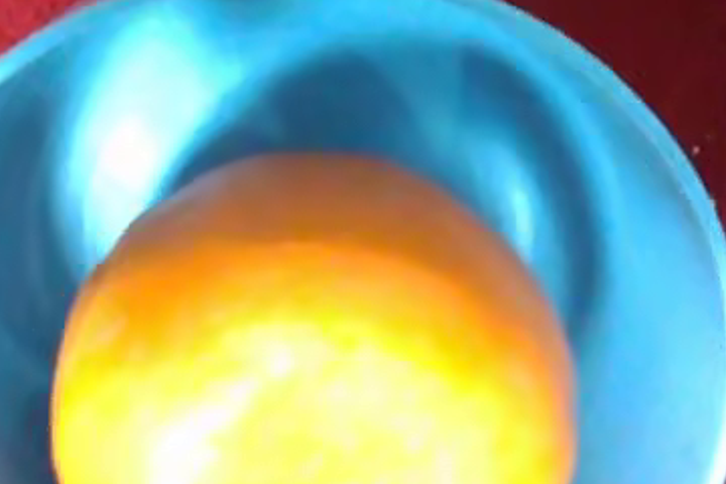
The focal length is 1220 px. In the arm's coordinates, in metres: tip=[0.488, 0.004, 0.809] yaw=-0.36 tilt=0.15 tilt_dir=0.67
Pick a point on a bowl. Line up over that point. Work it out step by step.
Bowl: pixel (646, 190)
Where the gripper would land: (336, 231)
Error right in the picture ≈ 0.047 m
Error up in the picture ≈ -0.002 m
Picture right, in the arm's axes = (cos(yaw), sin(yaw)) = (cos(-0.36), sin(-0.36)) = (0.936, -0.352)
Picture up, in the arm's axes = (-sin(yaw), cos(yaw)) = (0.352, 0.936)
Move = error right · picture right + error up · picture up = 0.047 · (0.936, -0.352) + (-0.002) · (0.352, 0.936) = (0.043, -0.018) m
New position = tip + move = (0.488, 0.004) + (0.043, -0.018) = (0.531, -0.014) m
Distance to move = √(0.043² + (-0.018)²) = 0.047 m
Lined up before the move (within 0.02 m)? 0.047 ≥ 0.02, so no
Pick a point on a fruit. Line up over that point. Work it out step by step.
Fruit: pixel (313, 366)
Where the gripper would land: (336, 231)
Error right in the picture ≈ -0.004 m
Error up in the picture ≈ -0.013 m
Picture right, in the arm's axes = (cos(yaw), sin(yaw)) = (cos(-0.36), sin(-0.36)) = (0.936, -0.352)
Picture up, in the arm's axes = (-sin(yaw), cos(yaw)) = (0.352, 0.936)
Move = error right · picture right + error up · picture up = -0.004 · (0.936, -0.352) + (-0.013) · (0.352, 0.936) = (-0.008, -0.011) m
New position = tip + move = (0.488, 0.004) + (-0.008, -0.011) = (0.480, -0.007) m
Distance to move = √((-0.008)² + (-0.011)²) = 0.014 m
Lined up before the move (within 0.02 m)? 0.014 < 0.02, so yes
